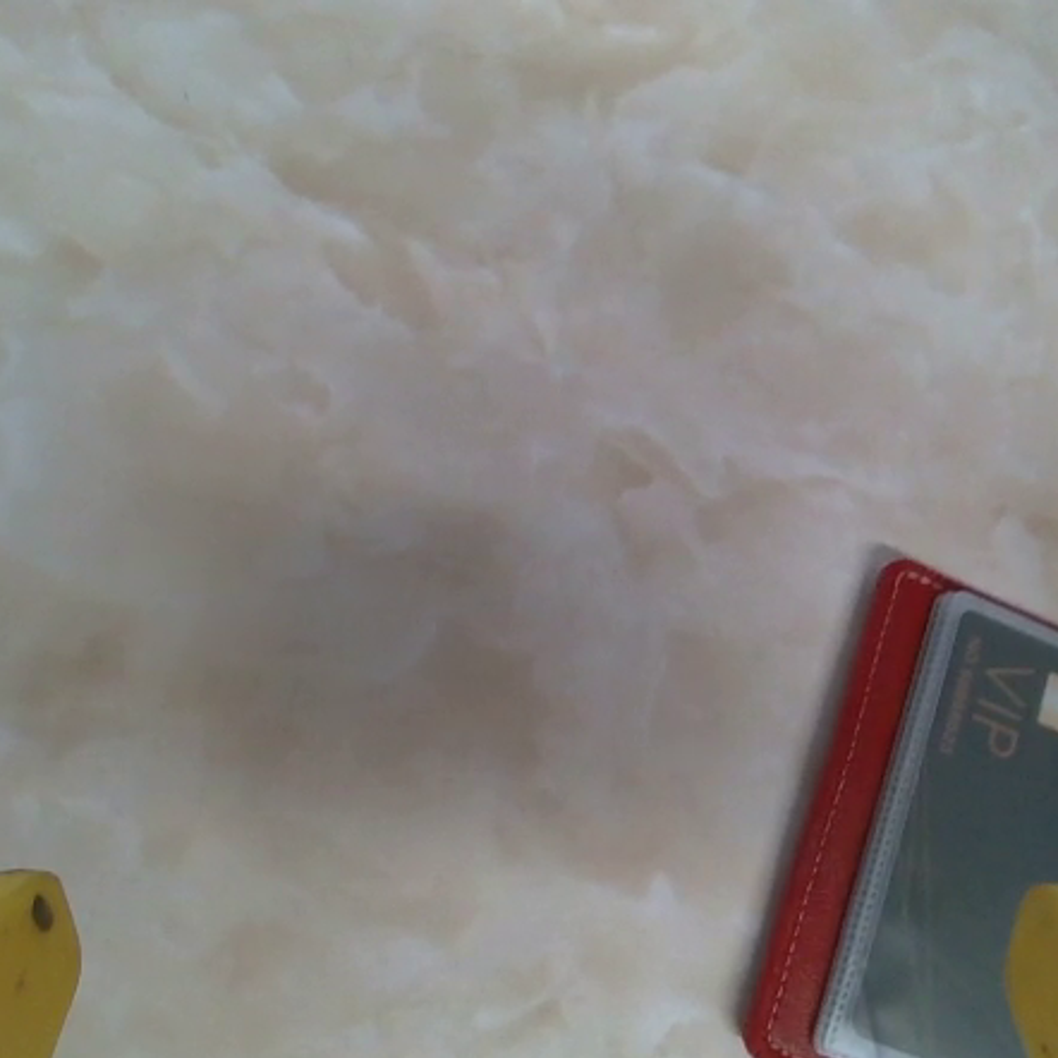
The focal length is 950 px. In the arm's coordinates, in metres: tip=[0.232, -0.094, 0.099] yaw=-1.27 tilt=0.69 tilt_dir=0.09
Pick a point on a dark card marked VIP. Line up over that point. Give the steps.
Dark card marked VIP: pixel (1018, 803)
Where the gripper would land: (460, 860)
Error right in the image ~ 0.109 m
Error up in the image ~ 0.011 m
Image right, in the arm's axes = (cos(yaw), sin(yaw)) = (cos(-1.27), sin(-1.27)) = (0.296, -0.955)
Image up, in the arm's axes = (-sin(yaw), cos(yaw)) = (0.955, 0.296)
Move = error right * image right + error up * image up = 0.109 * (0.296, -0.955) + 0.011 * (0.955, 0.296) = (0.043, -0.101) m
New position = tip + move = (0.232, -0.094) + (0.043, -0.101) = (0.275, -0.195) m
Length of the move = sqrt(0.043**2 + (-0.101)**2) = 0.110 m
Lined up before the move (within 0.02 m)? 0.110 >= 0.02, so no
